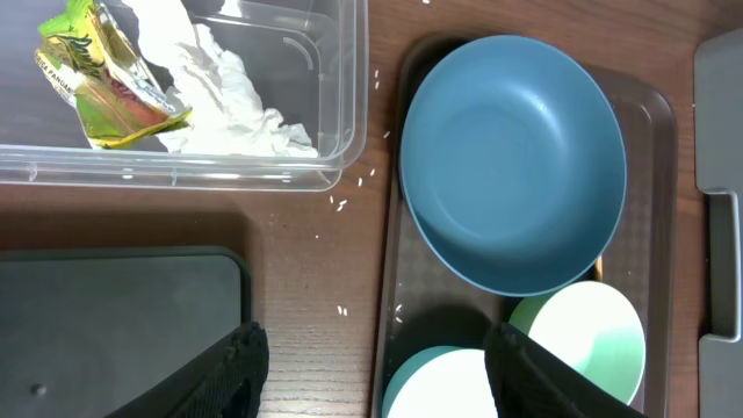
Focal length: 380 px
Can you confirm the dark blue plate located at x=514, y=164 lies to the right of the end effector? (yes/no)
yes
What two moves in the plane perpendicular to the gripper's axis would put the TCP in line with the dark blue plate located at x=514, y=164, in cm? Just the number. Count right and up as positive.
[12.7, -4.1]
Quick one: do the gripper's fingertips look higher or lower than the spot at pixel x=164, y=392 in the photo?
higher
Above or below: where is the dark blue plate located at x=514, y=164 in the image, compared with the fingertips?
above
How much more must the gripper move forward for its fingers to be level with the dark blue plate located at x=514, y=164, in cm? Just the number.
25.2
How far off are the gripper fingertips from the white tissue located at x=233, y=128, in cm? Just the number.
18.0
